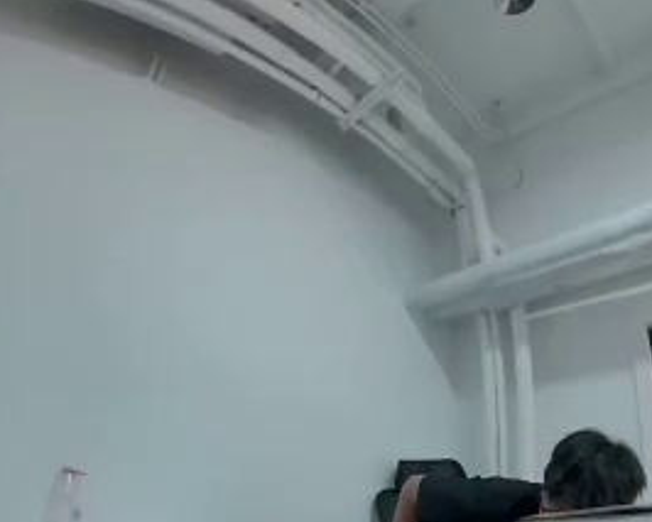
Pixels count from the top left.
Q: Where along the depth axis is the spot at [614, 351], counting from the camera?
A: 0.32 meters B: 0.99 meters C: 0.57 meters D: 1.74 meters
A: D
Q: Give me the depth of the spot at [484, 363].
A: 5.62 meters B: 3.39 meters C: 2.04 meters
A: C
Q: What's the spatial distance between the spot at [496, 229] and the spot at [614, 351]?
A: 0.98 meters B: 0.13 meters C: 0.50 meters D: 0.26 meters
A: A
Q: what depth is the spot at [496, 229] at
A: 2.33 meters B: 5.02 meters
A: A
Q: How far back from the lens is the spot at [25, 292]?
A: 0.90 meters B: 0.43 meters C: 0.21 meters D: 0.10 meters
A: A
